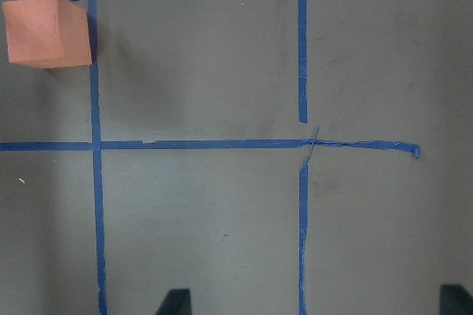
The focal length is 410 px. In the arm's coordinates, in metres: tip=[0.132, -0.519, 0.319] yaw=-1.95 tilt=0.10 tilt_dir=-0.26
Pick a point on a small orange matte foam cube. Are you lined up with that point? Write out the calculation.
Small orange matte foam cube: pixel (47, 34)
Going straight down, the gripper lands at: (298, 196)
Error right in the image ≈ -0.254 m
Error up in the image ≈ 0.178 m
Image right, in the arm's axes = (cos(yaw), sin(yaw)) = (cos(-1.95), sin(-1.95)) = (-0.370, -0.929)
Image up, in the arm's axes = (-sin(yaw), cos(yaw)) = (0.929, -0.370)
Move = error right × image right + error up × image up = -0.254 × (-0.370, -0.929) + 0.178 × (0.929, -0.370) = (0.259, 0.170) m
New position = tip + move = (0.132, -0.519) + (0.259, 0.170) = (0.391, -0.349) m
Distance to move = √(0.259² + 0.170²) = 0.310 m
Lined up (within 0.02 m)? 0.310 ≥ 0.02, so no
